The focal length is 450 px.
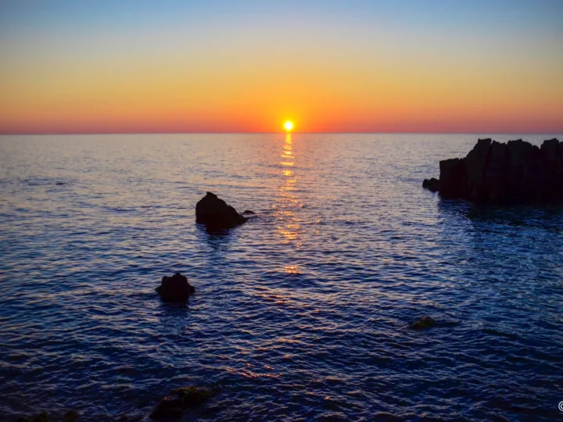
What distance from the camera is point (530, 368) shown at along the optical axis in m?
28.4

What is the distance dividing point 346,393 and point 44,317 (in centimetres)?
2488

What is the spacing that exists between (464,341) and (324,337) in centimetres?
1001

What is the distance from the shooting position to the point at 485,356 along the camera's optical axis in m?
29.8

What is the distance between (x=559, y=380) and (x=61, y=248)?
173ft

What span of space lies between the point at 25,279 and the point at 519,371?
43711 mm

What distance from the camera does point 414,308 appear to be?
3772 centimetres

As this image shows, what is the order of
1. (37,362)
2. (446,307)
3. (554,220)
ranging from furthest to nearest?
(554,220) → (446,307) → (37,362)

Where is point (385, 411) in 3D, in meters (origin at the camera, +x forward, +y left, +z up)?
(24.11, -5.60, -10.85)

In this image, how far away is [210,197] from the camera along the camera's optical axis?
72.5 m

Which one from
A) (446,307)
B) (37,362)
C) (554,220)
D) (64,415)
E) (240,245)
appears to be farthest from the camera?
(554,220)

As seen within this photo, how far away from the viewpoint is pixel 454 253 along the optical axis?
54.6 m

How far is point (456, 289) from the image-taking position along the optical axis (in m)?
42.2

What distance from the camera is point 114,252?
179 ft

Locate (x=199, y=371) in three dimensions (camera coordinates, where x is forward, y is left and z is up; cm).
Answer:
(2794, 512, -1007)

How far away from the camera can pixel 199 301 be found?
3997 cm

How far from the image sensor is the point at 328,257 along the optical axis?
5338 centimetres

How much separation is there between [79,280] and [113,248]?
1215 cm

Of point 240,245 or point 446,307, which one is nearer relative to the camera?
point 446,307

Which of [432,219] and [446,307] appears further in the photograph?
[432,219]

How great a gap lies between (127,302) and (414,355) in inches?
964

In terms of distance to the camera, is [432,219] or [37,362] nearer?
[37,362]

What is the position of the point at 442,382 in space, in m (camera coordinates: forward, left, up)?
(26.75, -9.69, -10.30)
